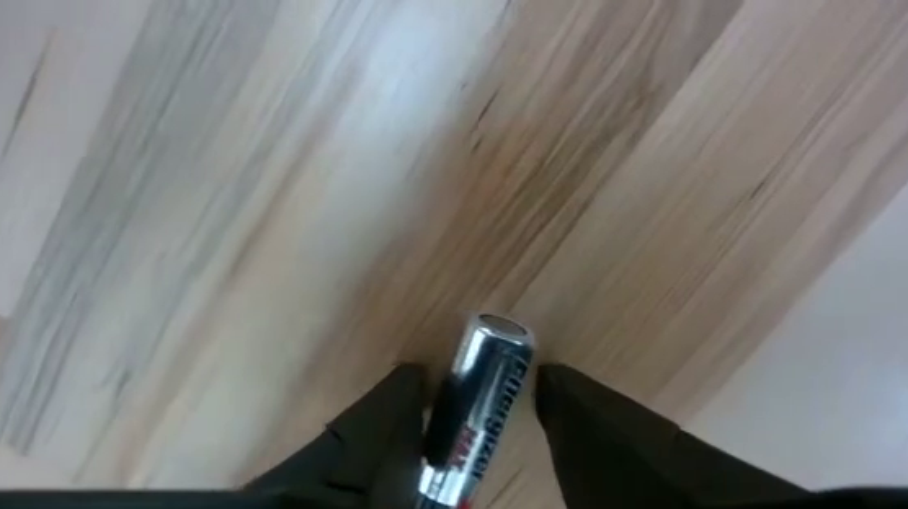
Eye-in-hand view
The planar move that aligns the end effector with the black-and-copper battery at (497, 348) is 0.0 inches right and 0.7 inches up.
